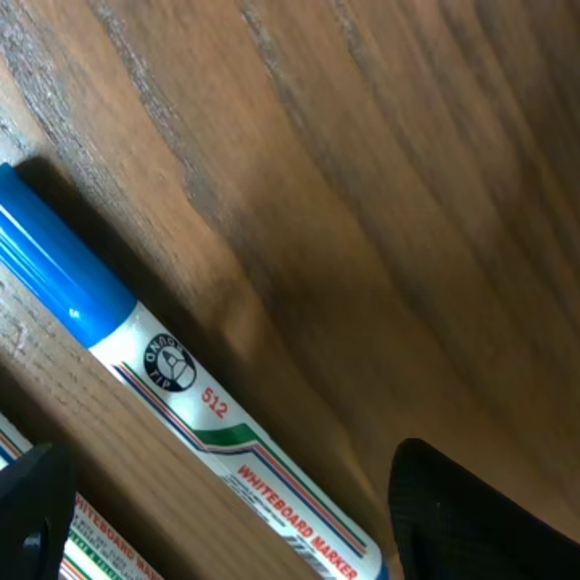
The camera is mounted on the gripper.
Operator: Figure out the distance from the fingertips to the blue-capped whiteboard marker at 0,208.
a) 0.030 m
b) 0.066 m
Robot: b
